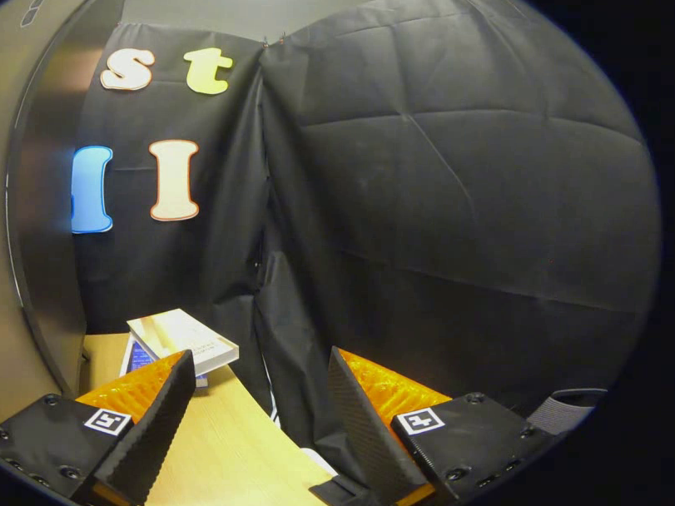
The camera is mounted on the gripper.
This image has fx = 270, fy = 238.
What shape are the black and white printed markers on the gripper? Square
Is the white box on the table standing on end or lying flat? The white box is lying flat.
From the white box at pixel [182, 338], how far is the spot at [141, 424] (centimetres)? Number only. 54.8
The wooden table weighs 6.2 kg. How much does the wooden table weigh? 6.2 kg
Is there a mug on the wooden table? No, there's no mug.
